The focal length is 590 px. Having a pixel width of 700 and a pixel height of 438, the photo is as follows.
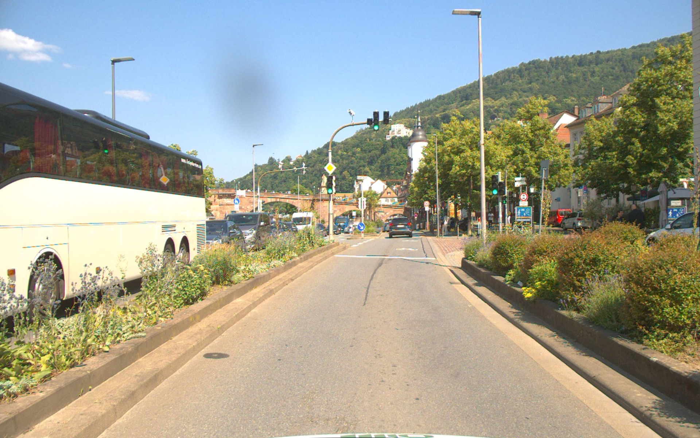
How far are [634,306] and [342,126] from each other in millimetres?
22053

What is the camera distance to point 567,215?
52.6 m

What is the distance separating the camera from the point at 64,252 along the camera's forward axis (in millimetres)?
9343

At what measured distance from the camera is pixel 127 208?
12.1 metres

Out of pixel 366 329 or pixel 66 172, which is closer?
pixel 366 329

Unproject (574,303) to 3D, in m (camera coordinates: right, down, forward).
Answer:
(2.86, 1.10, 7.70)

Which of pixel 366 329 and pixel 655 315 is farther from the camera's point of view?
pixel 366 329

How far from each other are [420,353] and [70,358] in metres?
3.58

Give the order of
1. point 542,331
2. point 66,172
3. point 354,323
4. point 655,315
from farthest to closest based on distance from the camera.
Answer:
1. point 66,172
2. point 354,323
3. point 542,331
4. point 655,315

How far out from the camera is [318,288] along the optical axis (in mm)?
12303

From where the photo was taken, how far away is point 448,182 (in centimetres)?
5075

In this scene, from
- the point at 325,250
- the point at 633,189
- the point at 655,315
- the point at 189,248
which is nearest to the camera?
the point at 655,315

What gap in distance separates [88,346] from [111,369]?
44cm

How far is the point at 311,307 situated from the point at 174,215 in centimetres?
704

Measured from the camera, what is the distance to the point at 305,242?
67.2 ft

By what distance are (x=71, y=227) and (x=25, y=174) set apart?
3.92 feet

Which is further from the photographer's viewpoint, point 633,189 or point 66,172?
point 633,189

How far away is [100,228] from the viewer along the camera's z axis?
10.7 metres

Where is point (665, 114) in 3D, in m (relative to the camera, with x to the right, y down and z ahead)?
(19.32, -5.99, 36.70)

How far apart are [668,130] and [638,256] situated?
127 feet

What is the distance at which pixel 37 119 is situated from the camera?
29.4 feet

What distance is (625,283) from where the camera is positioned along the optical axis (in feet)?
20.6

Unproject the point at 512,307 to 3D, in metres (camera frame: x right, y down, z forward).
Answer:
(2.50, 1.40, 9.43)
